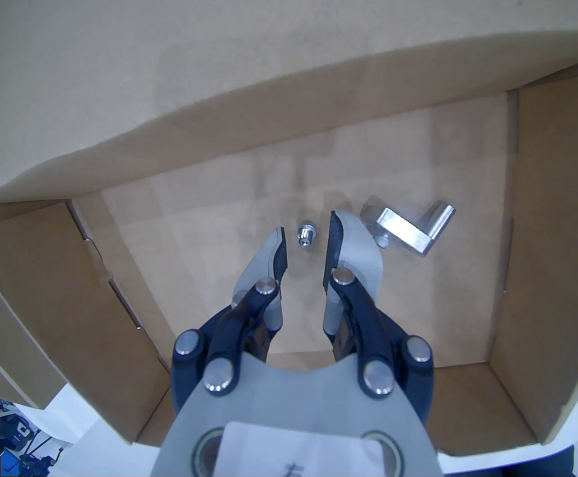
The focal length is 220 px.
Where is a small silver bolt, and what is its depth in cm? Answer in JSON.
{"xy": [306, 236], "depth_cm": 13.8}
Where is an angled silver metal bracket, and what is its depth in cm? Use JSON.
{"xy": [409, 228], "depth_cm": 11.5}
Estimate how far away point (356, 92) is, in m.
0.08
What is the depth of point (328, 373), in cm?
5.9
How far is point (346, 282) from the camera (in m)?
0.09
